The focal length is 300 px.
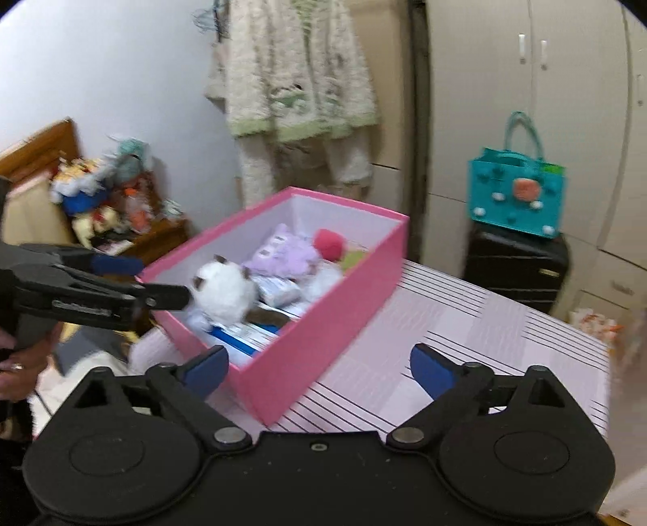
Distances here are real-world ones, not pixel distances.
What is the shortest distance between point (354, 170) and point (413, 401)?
1.12m

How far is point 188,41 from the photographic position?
98.4 cm

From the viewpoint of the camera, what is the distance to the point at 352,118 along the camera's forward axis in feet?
3.29

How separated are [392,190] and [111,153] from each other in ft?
4.03

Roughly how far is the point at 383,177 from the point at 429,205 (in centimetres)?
29.0

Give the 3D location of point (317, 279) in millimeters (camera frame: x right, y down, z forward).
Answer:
(-1, -1, 381)

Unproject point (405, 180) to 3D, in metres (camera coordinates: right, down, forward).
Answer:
(0.386, -0.444, 1.243)

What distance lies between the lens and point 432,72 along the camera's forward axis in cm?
77.4

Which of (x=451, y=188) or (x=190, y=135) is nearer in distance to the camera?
(x=451, y=188)

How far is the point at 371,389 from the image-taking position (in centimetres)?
30.4

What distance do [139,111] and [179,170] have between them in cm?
37.5

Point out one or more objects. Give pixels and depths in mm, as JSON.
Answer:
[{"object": "striped tablecloth", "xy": [465, 324], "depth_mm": 361}]

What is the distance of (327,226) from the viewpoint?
47.0 cm

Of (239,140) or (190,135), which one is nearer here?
(239,140)

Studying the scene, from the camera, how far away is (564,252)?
2.213 feet

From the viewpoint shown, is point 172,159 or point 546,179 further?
point 172,159

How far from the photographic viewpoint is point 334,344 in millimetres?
315

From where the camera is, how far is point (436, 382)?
0.338ft
